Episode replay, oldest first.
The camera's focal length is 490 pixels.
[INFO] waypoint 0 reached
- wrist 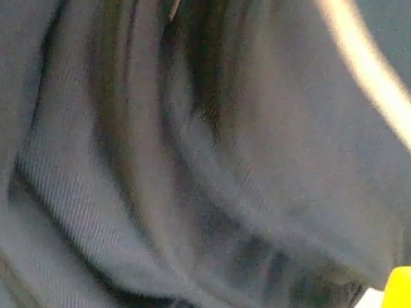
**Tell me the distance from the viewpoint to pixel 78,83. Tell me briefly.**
The camera's distance to pixel 78,83 comes out to 13.4 cm.

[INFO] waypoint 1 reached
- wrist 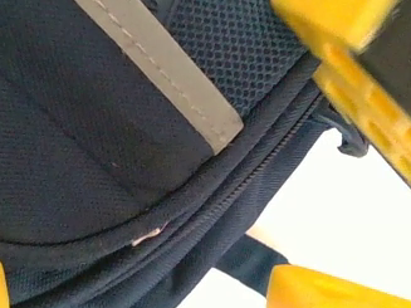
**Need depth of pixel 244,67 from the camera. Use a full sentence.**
The estimated depth of pixel 244,67 from the camera is 11.5 cm.

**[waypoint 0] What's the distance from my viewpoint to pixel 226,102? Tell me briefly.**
The range from the camera to pixel 226,102 is 14.3 cm.

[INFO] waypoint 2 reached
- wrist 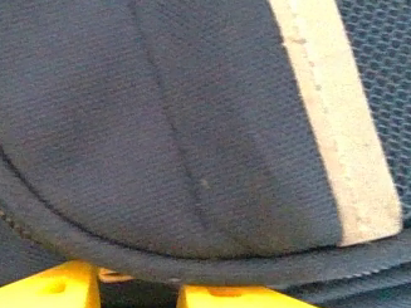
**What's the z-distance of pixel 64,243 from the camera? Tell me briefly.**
In camera coordinates, pixel 64,243 has a depth of 7.9 cm.

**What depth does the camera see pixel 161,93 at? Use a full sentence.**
Relative to the camera, pixel 161,93 sits at a depth of 7.9 cm.

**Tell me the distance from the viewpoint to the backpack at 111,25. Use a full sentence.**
From the lens, the backpack at 111,25 is about 7.7 cm away.

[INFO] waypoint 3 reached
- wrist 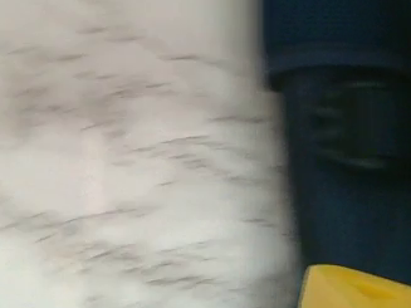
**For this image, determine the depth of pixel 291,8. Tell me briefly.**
The range from the camera to pixel 291,8 is 19.4 cm.

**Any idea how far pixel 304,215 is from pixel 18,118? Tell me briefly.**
Pixel 304,215 and pixel 18,118 are 12.6 cm apart.

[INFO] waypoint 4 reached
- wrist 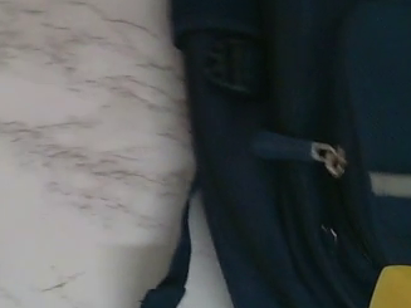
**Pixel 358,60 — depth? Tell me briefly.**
The distance from the camera to pixel 358,60 is 26.1 cm.

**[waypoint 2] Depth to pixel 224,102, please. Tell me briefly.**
Looking through the camera, pixel 224,102 is about 7.7 cm away.

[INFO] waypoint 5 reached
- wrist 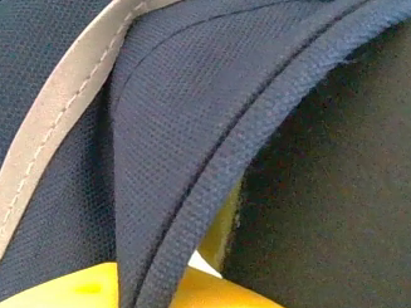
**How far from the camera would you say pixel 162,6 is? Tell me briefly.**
Pixel 162,6 lies at roughly 10.9 cm from the camera.

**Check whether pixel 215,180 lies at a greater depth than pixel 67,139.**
Nope

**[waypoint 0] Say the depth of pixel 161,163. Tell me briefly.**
In camera coordinates, pixel 161,163 has a depth of 14.5 cm.

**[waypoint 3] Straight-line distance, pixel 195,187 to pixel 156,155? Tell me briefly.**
Pixel 195,187 and pixel 156,155 are 2.2 cm apart.

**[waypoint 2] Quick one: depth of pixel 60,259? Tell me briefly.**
The distance between the lens and pixel 60,259 is 9.4 cm.

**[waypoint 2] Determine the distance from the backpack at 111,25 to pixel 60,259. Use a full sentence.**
Taking depth into account, the backpack at 111,25 and pixel 60,259 are 4.6 cm apart.

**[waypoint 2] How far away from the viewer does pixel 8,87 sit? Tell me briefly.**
The scene depth at pixel 8,87 is 7.6 cm.

